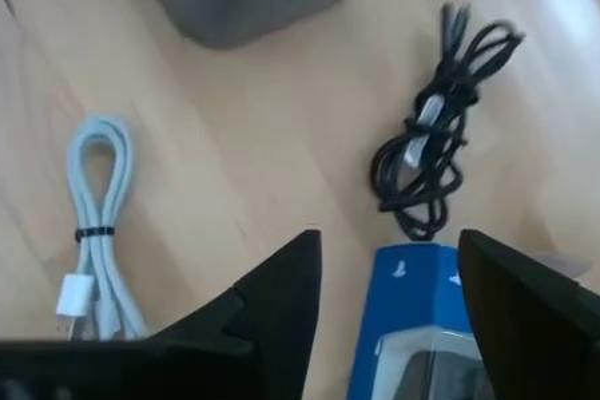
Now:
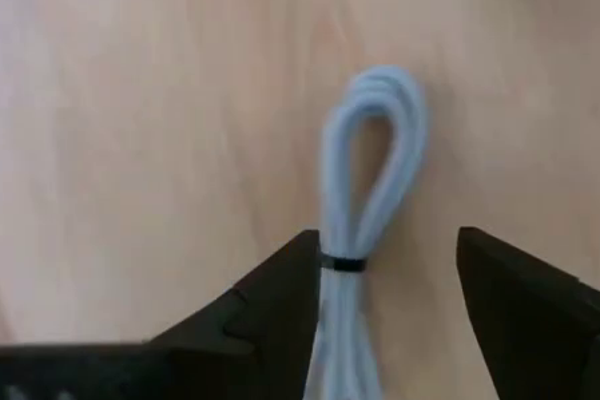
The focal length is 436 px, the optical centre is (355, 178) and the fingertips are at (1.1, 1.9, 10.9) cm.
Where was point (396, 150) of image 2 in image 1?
[117, 164]
